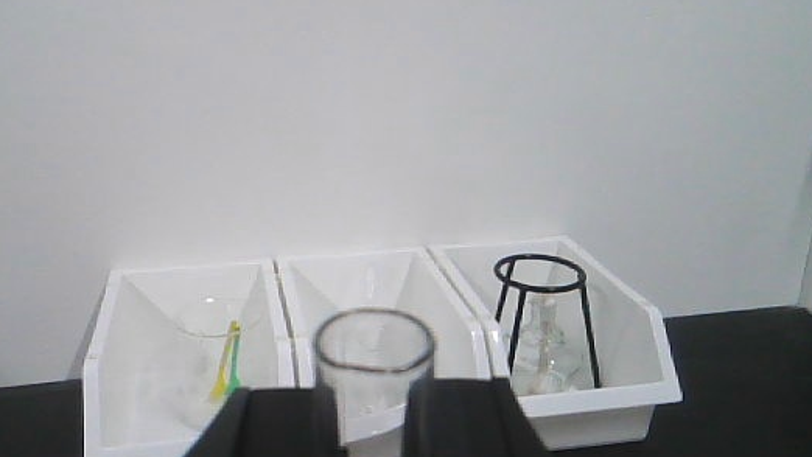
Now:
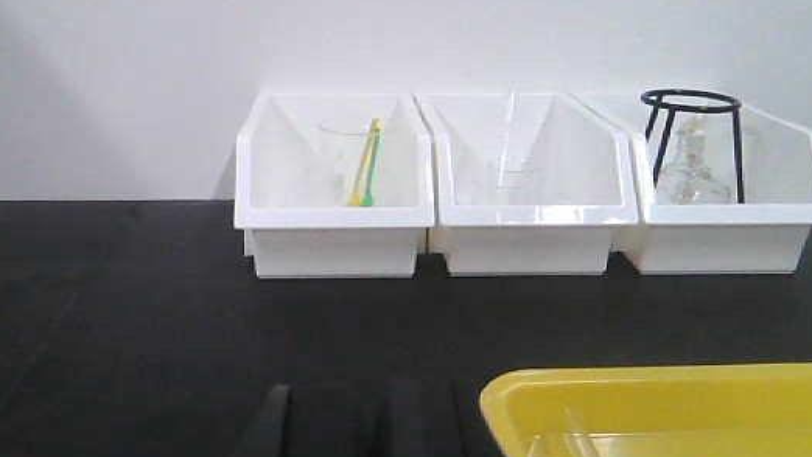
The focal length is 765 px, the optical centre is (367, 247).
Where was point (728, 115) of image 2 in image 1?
[576, 292]
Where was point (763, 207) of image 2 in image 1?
[610, 391]
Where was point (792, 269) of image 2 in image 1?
[643, 436]
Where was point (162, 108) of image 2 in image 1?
[2, 295]
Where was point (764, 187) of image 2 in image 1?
[613, 354]
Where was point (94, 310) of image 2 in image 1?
out of view
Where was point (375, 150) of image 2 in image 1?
[235, 344]
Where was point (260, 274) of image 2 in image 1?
out of view
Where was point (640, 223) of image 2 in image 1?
hidden
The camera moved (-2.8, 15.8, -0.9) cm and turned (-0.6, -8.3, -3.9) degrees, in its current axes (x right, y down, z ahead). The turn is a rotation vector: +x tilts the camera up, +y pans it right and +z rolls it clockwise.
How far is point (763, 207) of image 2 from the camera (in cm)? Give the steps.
In image 1: (610, 391)
Lens distortion: small
With the camera's turn undone = (610, 391) rotated by (0.6, 8.3, 3.9) degrees = (727, 412)
Disparity in y = 412 - 207 = 205 px
Pixels from centre = 412 - 247 = 165 px
Depth = (focal length * move down - pixels from centre * move ahead) / disparity = (765 * 15.8 - 165 * (-0.9)) / 205 = (12087 - (-148.5)) / 205 = 12235.5 / 205 = 59.7 cm
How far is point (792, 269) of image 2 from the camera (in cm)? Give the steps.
In image 1: (643, 436)
Lens distortion: small
With the camera's turn undone = (643, 436) rotated by (0.6, 8.3, 3.9) degrees = (760, 463)
Disparity in y = 463 - 269 = 194 px
Pixels from centre = 463 - 247 = 216 px
Depth = (focal length * move down - pixels from centre * move ahead) / disparity = (765 * 15.8 - 216 * (-0.9)) / 194 = (12087 - (-194.4)) / 194 = 12281.4 / 194 = 63.3 cm
